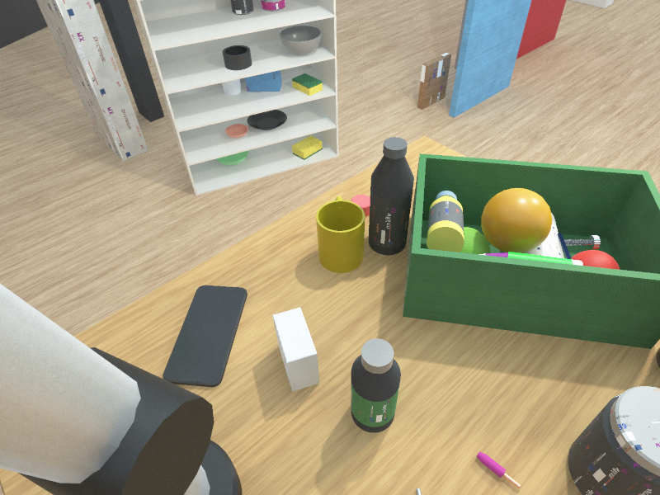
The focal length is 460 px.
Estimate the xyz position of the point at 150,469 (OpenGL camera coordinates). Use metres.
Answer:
(-0.111, -0.137, -0.281)

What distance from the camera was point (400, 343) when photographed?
0.569 meters

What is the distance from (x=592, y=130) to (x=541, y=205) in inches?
69.98

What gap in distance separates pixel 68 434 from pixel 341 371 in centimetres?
35.1

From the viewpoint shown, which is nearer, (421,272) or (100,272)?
(421,272)

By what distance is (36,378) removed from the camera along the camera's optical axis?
0.203 m

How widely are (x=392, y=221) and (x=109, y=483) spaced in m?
0.457

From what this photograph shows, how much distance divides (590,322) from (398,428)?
261 millimetres

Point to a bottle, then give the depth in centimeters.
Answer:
(445, 223), 55.2 centimeters

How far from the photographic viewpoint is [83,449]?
0.246m

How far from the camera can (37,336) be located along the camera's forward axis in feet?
0.677

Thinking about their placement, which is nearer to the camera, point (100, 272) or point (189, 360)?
point (189, 360)

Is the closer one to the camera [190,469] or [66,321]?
[190,469]

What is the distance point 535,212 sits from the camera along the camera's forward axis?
0.538 metres

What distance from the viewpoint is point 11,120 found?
2.218m

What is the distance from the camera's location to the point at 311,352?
1.603ft

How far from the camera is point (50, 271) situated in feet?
4.926

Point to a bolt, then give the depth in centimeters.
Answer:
[591,242], 60.3 centimeters

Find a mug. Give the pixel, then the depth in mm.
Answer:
(341,244), 614 mm

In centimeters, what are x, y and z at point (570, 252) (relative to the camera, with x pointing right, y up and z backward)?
(35.1, -0.8, -66.5)
